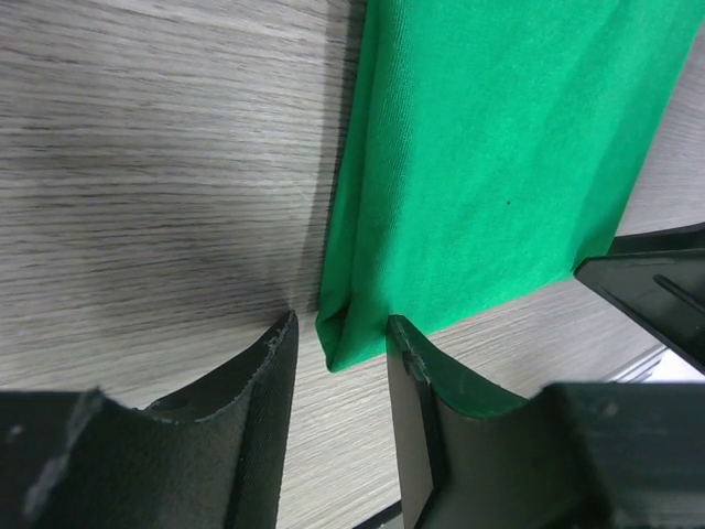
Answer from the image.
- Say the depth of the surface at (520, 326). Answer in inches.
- About 11.0 in from the camera.
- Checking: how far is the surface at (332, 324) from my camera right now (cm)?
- The surface at (332, 324) sits about 15.0 cm away.
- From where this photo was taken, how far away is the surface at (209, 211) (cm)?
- 11.4 cm or so.
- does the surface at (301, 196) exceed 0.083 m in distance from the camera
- yes
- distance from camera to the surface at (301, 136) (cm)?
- 11.9 cm.
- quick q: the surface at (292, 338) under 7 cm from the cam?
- no
